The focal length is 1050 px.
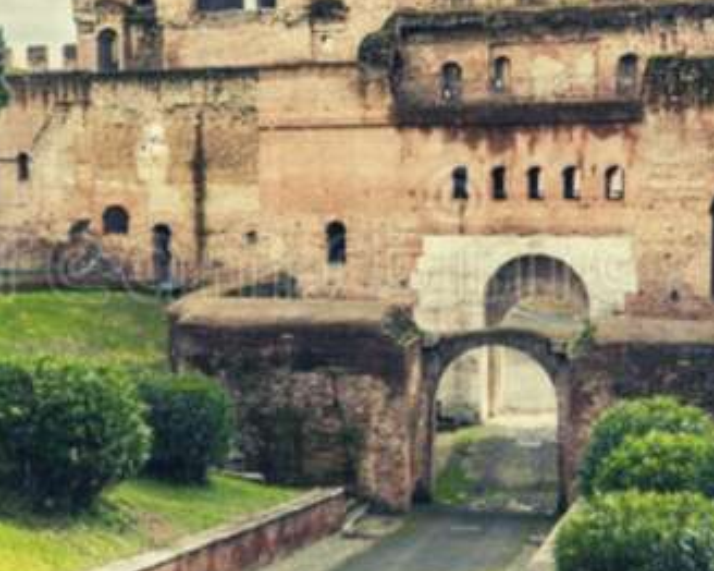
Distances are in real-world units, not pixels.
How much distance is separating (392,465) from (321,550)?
3357mm

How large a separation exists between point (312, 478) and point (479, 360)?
29.4 ft

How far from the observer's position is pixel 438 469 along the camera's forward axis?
24.6 m

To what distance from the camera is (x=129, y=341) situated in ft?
85.0

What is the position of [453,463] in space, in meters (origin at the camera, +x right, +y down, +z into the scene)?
(2.34, 4.20, 25.21)

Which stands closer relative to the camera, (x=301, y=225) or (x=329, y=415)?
(x=329, y=415)

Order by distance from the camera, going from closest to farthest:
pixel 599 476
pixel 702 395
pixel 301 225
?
pixel 599 476, pixel 702 395, pixel 301 225

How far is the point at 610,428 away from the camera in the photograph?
14.7 meters

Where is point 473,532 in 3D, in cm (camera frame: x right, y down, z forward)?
(217, 454, 1957)

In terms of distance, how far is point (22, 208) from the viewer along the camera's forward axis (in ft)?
105

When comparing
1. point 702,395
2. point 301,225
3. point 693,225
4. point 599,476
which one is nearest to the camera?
point 599,476

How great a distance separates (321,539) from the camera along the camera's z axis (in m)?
19.3

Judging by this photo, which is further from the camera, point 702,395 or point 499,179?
point 499,179

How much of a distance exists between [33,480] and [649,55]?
61.8ft

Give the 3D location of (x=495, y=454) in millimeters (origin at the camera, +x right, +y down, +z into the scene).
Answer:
(3443, 4144, 26071)

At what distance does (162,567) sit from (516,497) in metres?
10.9

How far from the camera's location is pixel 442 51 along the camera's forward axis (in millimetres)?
28901

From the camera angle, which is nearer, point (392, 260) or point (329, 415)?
point (329, 415)

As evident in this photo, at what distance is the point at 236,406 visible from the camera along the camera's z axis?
21.8 metres

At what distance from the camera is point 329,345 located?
21605 mm

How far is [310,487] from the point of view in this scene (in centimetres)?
2144

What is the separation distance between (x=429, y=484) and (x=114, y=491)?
8590 millimetres

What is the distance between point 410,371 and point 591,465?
7000mm
